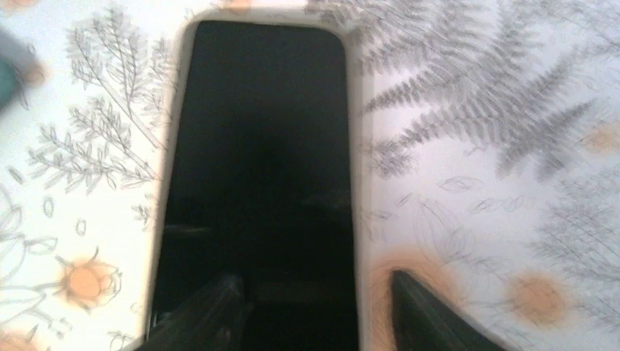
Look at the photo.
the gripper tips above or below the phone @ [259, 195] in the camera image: Below.
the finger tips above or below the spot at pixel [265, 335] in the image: Above.
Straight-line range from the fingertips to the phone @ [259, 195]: 0.042 m.
